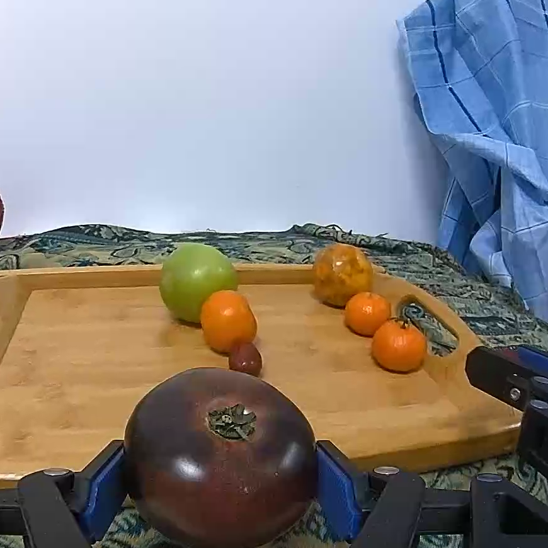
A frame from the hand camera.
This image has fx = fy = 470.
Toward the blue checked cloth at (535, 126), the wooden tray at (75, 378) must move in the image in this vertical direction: up.
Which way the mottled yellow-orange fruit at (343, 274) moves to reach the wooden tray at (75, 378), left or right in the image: left.
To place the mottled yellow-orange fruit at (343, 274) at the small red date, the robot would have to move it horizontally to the left in the image.
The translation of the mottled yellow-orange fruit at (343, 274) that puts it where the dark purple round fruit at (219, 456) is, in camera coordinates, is 102 mm left, 84 mm down and 257 mm back.
